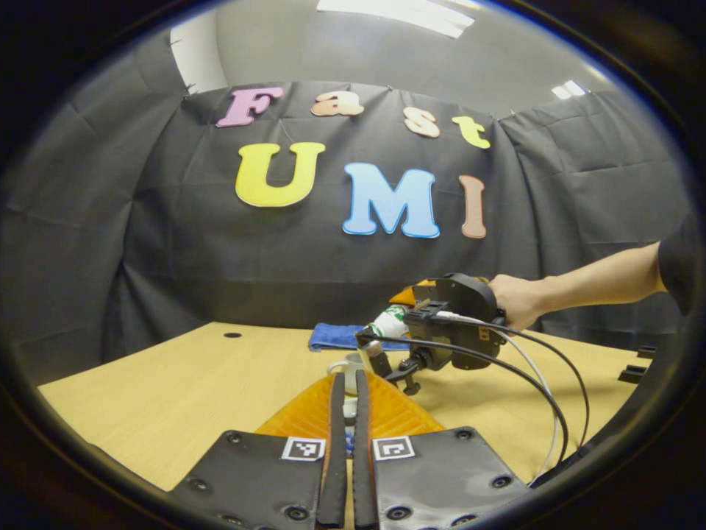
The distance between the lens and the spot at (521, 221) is 0.906 meters.
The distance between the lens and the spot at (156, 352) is 0.389 meters.
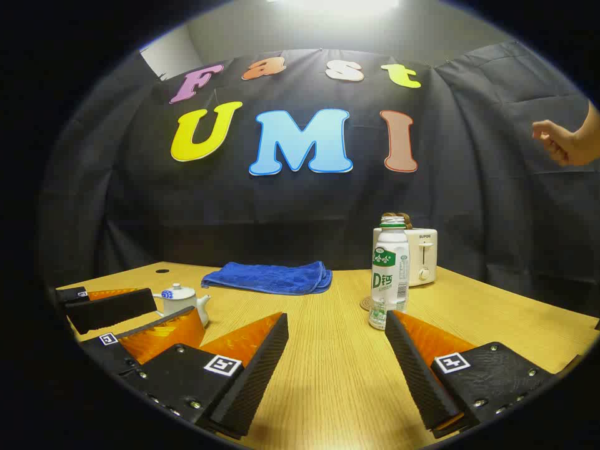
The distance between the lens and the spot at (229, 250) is 0.668 meters.
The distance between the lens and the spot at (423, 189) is 0.610 meters.
